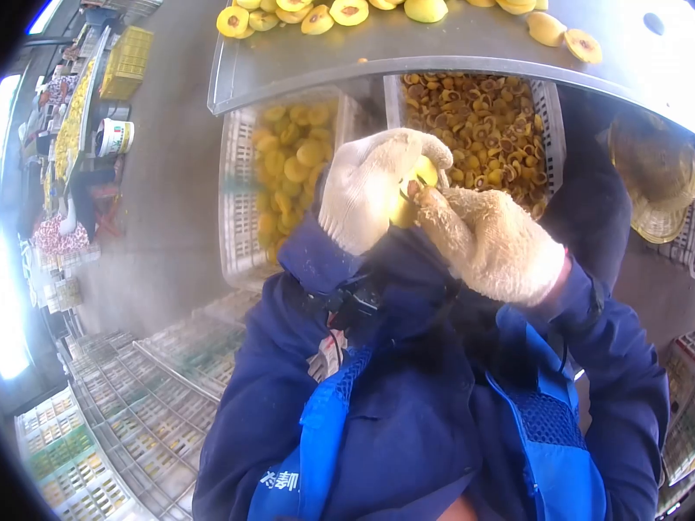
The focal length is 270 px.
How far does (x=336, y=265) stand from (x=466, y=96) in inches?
21.38

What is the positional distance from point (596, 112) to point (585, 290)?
78.5 cm

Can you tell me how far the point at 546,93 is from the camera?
0.35m

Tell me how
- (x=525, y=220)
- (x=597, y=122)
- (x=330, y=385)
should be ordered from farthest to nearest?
(x=597, y=122) → (x=330, y=385) → (x=525, y=220)

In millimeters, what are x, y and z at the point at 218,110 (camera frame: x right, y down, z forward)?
(-250, -278, 404)

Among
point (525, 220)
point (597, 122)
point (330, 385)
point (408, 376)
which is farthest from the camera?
point (597, 122)

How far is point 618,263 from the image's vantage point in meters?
0.25

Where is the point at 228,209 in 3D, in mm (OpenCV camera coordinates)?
(-337, -141, 693)

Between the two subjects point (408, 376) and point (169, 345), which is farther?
point (169, 345)

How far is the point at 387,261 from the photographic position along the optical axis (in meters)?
0.38

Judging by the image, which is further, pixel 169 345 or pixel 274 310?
pixel 169 345

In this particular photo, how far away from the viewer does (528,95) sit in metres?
0.43

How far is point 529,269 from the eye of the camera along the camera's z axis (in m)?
0.17

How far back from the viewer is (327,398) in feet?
0.72

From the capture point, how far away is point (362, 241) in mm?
217

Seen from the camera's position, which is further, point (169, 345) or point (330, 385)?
point (169, 345)

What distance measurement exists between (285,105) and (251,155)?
0.18 metres

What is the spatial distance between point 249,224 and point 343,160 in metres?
0.67

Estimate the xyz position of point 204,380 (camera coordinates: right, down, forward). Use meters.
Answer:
(-0.309, 0.252, 0.468)

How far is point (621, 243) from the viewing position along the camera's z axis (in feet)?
0.79

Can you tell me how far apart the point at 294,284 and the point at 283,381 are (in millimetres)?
112

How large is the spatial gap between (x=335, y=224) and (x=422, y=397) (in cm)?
18.1

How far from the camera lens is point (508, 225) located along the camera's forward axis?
172 millimetres
